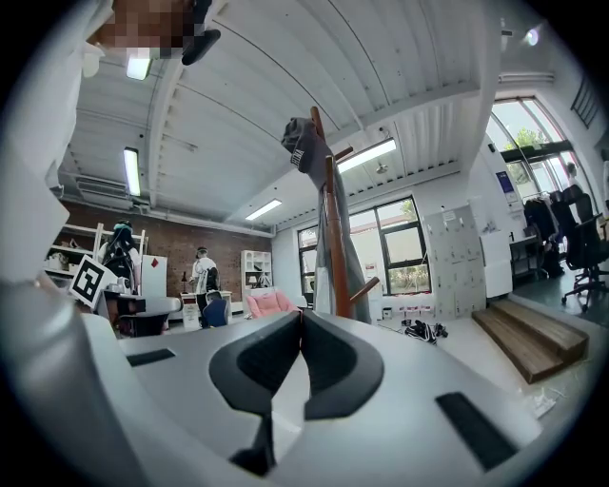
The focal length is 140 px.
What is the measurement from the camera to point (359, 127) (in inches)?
59.18

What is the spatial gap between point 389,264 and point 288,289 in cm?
322.0

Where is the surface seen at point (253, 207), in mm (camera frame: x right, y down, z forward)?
(-1341, -877, 3768)

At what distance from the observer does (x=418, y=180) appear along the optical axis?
255.4cm

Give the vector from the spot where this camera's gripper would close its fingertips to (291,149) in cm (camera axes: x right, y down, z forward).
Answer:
(-2.9, -33.9, 30.8)

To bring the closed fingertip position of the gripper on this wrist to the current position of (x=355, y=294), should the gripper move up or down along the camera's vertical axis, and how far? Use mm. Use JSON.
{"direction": "down", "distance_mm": 81}

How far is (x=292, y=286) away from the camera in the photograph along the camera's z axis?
4695mm

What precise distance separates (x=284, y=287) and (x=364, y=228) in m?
3.278

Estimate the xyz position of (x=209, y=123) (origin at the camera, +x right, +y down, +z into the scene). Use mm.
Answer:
(-1178, -1481, 1340)

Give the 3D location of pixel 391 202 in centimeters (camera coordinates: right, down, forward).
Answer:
(222.9, -95.9, 326.3)

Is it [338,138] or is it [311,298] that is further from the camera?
[311,298]

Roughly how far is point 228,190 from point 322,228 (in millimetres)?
3141

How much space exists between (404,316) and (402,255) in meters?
1.395

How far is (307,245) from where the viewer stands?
15.424ft

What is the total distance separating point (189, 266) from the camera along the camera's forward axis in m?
3.267

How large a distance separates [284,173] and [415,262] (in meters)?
3.390

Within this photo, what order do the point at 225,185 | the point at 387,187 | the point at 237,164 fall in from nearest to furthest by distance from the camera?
the point at 237,164, the point at 225,185, the point at 387,187

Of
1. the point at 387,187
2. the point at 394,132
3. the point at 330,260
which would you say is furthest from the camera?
the point at 387,187

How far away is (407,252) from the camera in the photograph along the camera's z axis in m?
2.980

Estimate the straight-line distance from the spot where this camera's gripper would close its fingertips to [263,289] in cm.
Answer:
456.6

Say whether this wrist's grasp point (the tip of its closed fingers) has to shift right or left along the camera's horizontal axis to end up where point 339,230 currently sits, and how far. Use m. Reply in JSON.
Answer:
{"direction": "right", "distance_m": 0.097}

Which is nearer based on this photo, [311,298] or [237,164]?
[237,164]

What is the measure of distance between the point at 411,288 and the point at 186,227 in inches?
236.09

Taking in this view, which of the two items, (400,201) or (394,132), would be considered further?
(400,201)

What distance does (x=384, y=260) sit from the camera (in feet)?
10.550

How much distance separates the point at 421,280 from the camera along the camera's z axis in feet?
8.903

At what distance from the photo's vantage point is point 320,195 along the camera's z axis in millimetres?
461
